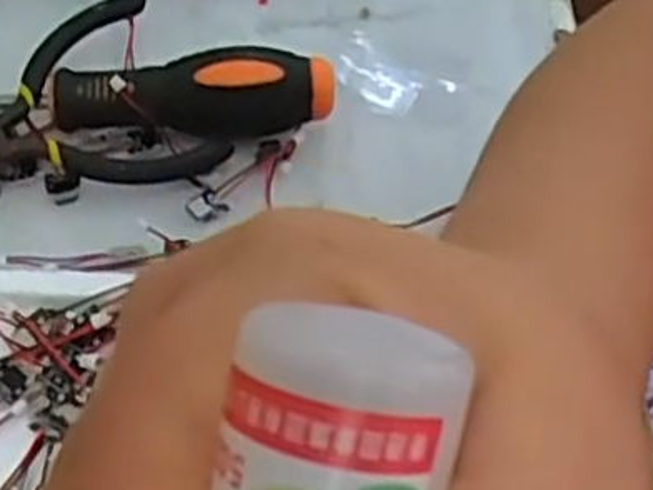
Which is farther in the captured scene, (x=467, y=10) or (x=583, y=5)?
(x=583, y=5)

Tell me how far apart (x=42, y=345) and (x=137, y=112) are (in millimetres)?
109

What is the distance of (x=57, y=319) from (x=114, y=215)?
0.060m

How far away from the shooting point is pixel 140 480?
3.99 inches

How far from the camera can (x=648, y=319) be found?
0.912 feet

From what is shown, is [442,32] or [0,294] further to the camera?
[442,32]

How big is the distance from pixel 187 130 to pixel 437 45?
0.121 meters

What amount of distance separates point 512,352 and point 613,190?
0.501 feet

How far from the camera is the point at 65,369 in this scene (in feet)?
0.961

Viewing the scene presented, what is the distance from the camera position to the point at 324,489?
9.4cm

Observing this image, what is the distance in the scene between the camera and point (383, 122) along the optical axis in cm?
40.1

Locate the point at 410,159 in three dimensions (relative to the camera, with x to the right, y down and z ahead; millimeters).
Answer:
(32, -33, 401)

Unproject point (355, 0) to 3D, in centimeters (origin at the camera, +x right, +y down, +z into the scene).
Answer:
(1.2, -10.6, 45.0)

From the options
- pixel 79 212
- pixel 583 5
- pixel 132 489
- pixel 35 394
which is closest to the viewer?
pixel 132 489

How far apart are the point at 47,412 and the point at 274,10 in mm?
221

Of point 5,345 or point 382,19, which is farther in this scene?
point 382,19

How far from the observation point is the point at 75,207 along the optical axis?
361 millimetres

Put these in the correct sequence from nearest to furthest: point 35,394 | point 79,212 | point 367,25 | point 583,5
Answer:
1. point 35,394
2. point 79,212
3. point 367,25
4. point 583,5

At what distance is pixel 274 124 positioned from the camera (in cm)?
38.2

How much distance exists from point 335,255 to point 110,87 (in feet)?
0.876

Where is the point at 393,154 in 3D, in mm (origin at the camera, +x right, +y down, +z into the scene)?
(26, -35, 401)

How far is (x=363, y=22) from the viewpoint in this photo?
0.443 metres

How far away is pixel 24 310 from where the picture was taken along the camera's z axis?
0.309 metres
